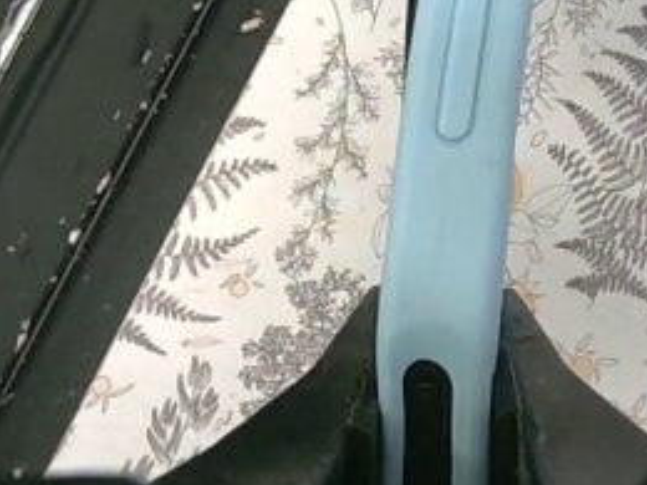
Operator: For this image, determine the depth of pixel (424, 160).
Robot: 97 millimetres.
Operator: I want to know how far pixel (312, 133) is from the camera.
Robot: 437 millimetres.
Operator: Along the viewing direction, how far away is pixel (272, 210)?
Robot: 439 millimetres.
Operator: If I'm looking through this camera, how far away is pixel (379, 18)?
Robot: 433 millimetres.
Operator: How far does the camera sit from pixel (145, 254)?
Robot: 442 millimetres.
Operator: Find the distance between pixel (177, 456) and the camera.
Robot: 448 millimetres.
